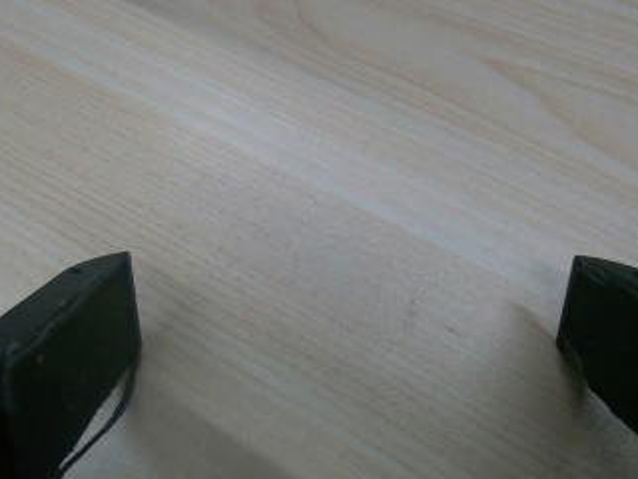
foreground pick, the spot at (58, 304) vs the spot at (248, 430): the spot at (58, 304)
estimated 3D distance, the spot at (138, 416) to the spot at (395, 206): 77 millimetres
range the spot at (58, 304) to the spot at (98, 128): 79 millimetres
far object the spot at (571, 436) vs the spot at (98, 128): the spot at (98, 128)
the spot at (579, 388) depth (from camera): 94 millimetres
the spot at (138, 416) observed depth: 89 millimetres
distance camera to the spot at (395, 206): 113 millimetres
